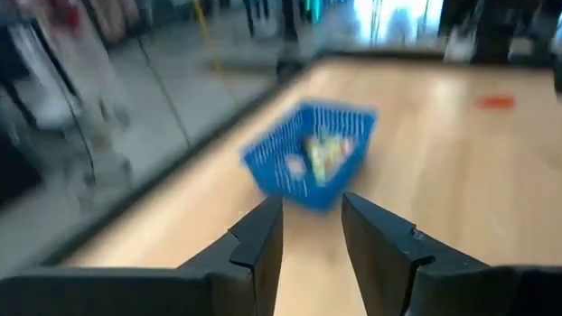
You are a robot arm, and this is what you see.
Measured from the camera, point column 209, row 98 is 2.74m away.
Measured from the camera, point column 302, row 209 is 0.33m away.
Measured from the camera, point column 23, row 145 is 2.06m away.
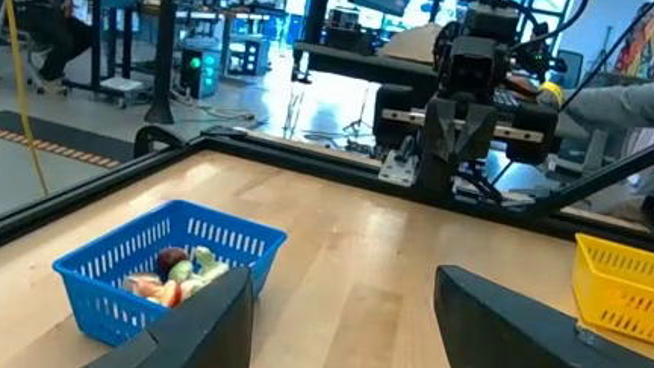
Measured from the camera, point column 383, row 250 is 0.56m away.
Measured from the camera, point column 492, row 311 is 0.08m away.
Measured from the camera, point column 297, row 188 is 0.69m away.
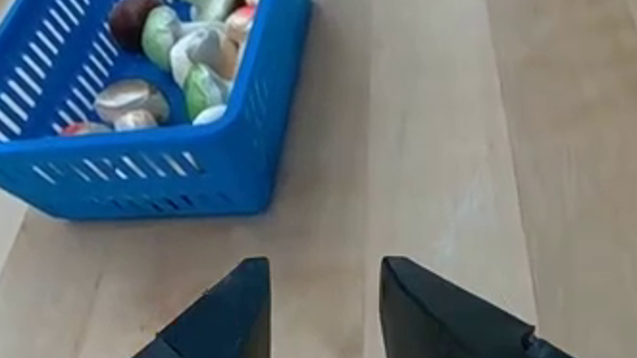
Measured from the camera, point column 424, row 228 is 0.20m away.
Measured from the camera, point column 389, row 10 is 0.27m away.
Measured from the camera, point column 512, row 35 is 0.24m away.
